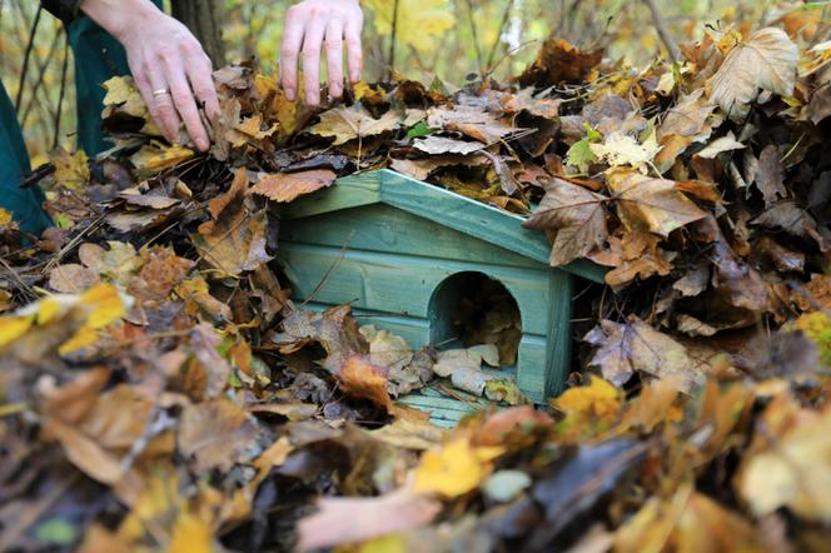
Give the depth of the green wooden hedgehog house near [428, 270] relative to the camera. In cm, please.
122.5 cm
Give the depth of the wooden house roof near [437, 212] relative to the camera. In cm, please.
116.4 cm
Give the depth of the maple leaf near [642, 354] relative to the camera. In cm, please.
108.5 cm
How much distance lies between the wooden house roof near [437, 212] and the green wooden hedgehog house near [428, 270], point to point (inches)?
3.6 in
